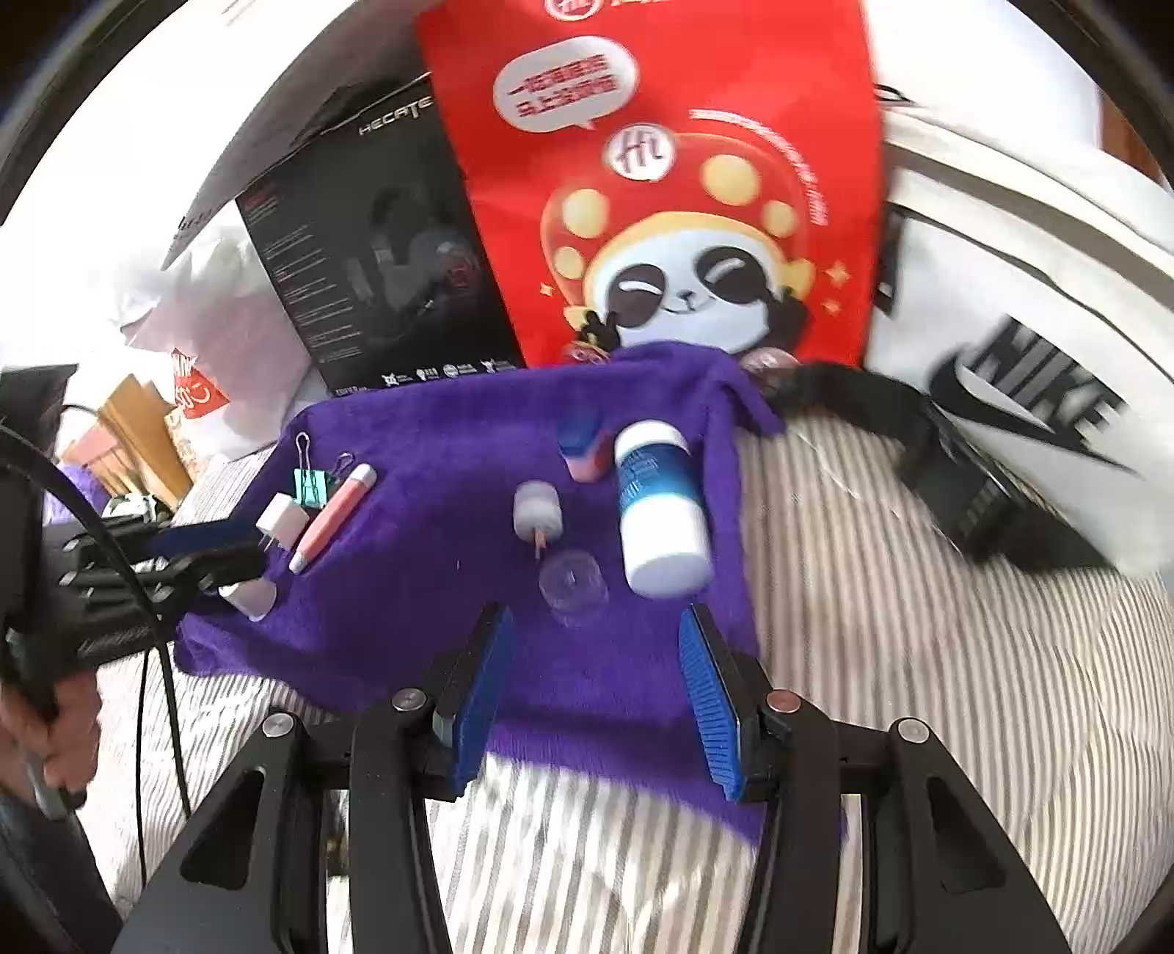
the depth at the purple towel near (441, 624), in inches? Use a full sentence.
Measured from the camera, the purple towel near (441, 624) is 7.9in away.

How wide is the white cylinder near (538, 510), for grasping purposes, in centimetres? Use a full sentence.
The white cylinder near (538, 510) is approximately 2.4cm in width.

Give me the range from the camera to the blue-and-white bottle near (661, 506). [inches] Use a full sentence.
Relative to the camera, the blue-and-white bottle near (661, 506) sits at a depth of 7.0in.

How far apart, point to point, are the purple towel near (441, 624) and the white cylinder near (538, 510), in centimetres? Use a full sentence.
The distance of the purple towel near (441, 624) from the white cylinder near (538, 510) is about 7.2cm.

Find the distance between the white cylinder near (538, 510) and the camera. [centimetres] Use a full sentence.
The camera sees the white cylinder near (538, 510) at a depth of 20.8cm.

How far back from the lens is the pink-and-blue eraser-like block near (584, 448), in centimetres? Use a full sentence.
Seen from the camera, the pink-and-blue eraser-like block near (584, 448) lies at a depth of 22.0cm.

